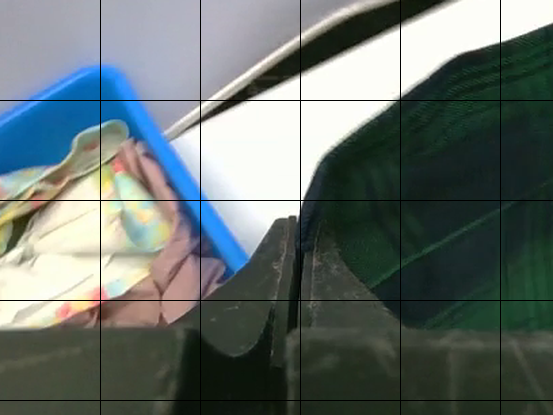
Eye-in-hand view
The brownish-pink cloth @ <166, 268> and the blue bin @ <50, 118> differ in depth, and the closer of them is the brownish-pink cloth.
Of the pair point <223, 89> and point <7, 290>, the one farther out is point <223, 89>.
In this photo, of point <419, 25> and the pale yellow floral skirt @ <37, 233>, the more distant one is point <419, 25>.
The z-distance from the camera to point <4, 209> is 585 millimetres.
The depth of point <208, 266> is 542 millimetres.
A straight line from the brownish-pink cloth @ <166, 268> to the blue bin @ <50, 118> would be 238 millimetres long.
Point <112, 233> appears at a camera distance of 561 millimetres.
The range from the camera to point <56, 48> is 585 millimetres.
